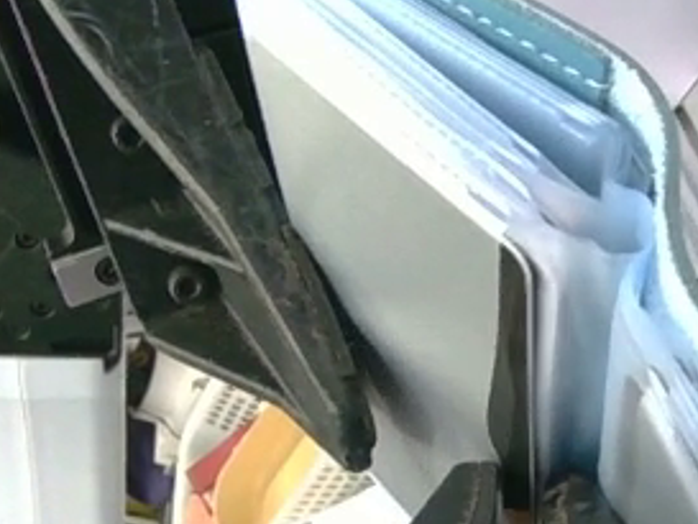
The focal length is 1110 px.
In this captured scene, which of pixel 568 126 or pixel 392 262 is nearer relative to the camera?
pixel 568 126

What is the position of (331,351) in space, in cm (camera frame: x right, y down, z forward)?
(-0.2, 1.3, 16.6)

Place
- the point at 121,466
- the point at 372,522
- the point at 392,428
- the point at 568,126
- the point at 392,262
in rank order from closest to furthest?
the point at 568,126, the point at 392,262, the point at 392,428, the point at 121,466, the point at 372,522

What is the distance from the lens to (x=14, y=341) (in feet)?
1.094

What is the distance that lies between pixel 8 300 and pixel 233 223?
172 mm

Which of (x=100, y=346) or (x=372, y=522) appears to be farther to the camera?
(x=372, y=522)

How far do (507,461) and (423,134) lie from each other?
4.2 cm

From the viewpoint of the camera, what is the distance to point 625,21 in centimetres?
67.3

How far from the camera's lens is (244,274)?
178 millimetres

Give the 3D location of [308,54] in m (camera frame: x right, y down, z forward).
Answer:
(-0.004, -0.026, 0.149)

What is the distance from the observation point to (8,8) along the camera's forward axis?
0.698 feet

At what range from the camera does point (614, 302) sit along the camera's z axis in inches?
4.83

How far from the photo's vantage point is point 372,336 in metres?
0.163

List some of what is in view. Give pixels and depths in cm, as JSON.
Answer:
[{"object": "silver-grey credit card", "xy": [387, 267], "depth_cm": 14.9}]

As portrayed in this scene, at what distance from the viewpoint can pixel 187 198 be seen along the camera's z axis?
0.671 feet

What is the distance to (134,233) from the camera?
8.11 inches

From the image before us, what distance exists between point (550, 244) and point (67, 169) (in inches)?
5.10

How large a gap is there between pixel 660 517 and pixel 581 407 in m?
0.017
